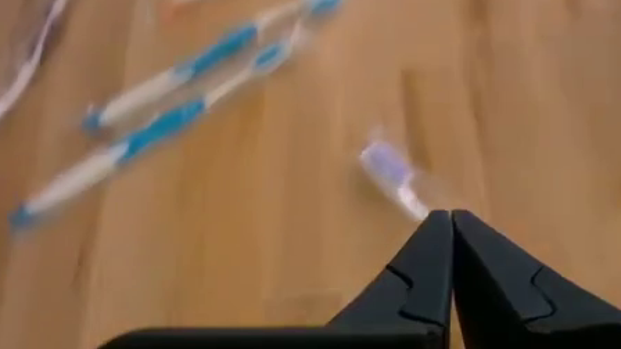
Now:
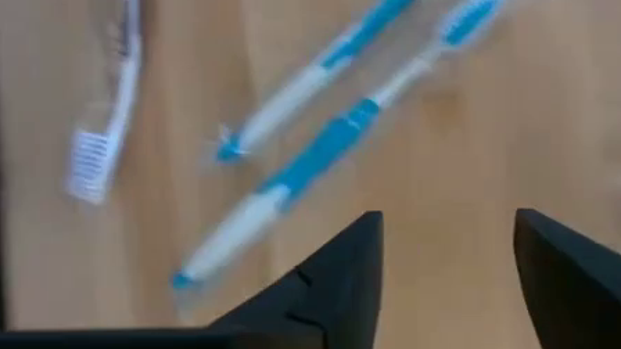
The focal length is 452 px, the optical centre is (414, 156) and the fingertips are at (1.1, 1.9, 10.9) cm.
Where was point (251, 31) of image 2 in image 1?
[129, 54]
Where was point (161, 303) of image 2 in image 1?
out of view
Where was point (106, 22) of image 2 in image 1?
[18, 41]
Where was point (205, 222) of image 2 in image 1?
[56, 171]
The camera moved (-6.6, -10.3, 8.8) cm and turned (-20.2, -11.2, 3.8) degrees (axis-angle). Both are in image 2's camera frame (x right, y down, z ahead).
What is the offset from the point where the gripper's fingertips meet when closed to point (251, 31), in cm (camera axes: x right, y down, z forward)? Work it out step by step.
Match in image 1: (129, 54)
Lens distortion: small
With the camera's turn undone = (129, 54) rotated by (20.2, 11.2, -3.8) degrees = (199, -96)
Shift in y = -96 − 31 = -127 px
Pixels from centre = -96 − 156 = -252 px
Depth = (focal length × move down − pixels from centre × move ahead) ÷ shift = (452 × (-10.3) − (-252) × 8.8) ÷ (-127) = (-4655.6 − (-2217.6)) ÷ (-127) = -2438 ÷ (-127) = 19.2 cm
Right of the camera = (x − centre x) × depth ÷ focal length = (251 − 414) × 19.2 ÷ 452 = -6.9 cm
Down from the camera = (y − centre y) × depth ÷ focal length = (31 − 156) × 19.2 ÷ 452 = -5.3 cm
From the fingertips = (right, down, depth) − fingertips = (-6.9, -5.3, 19.2) − (1.1, 1.9, 10.9) = (-8.0, -7.2, 8.3) cm
Between the fingers? no
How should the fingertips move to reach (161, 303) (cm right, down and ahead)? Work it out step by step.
Match in image 1: out of view, so can't triangulate
Depth ≈ 19.6 cm
Right of the camera ≈ -11.1 cm
Down from the camera ≈ 6.5 cm
From the fingertips = (right, down, depth) − fingertips = (-11.1, 6.5, 19.6) − (1.1, 1.9, 10.9) = (-12.2, 4.6, 8.7) cm
Between the fingers? no
